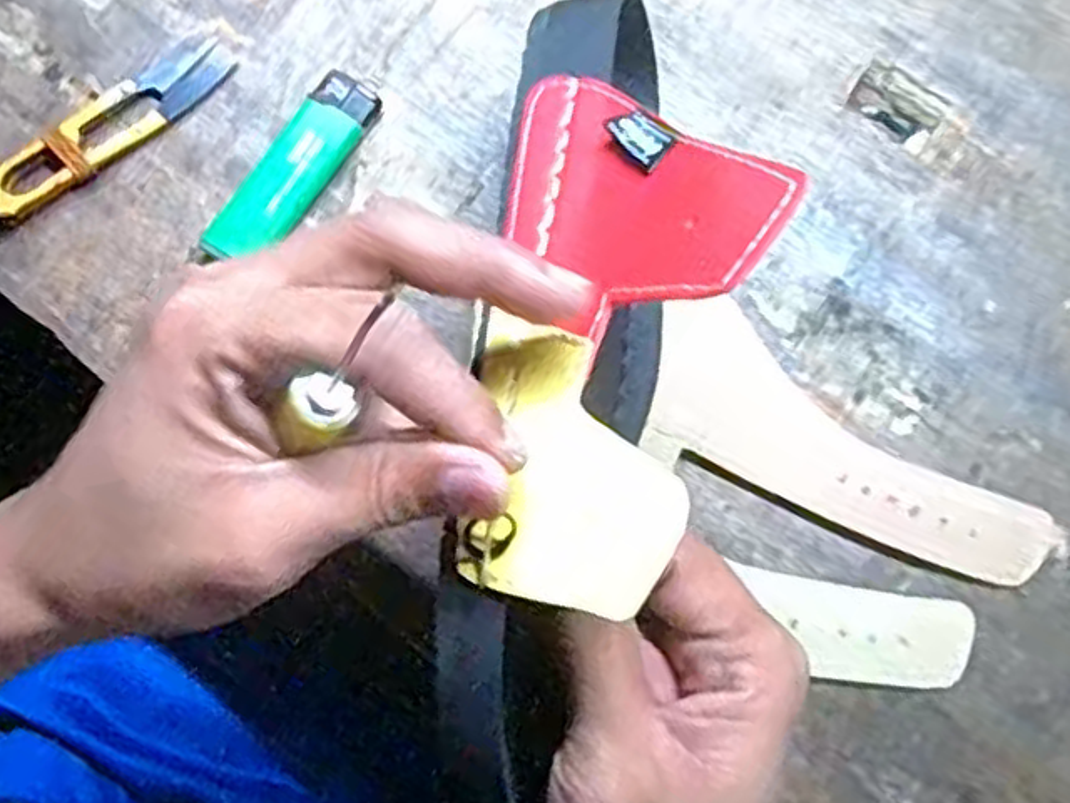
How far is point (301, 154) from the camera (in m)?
0.35
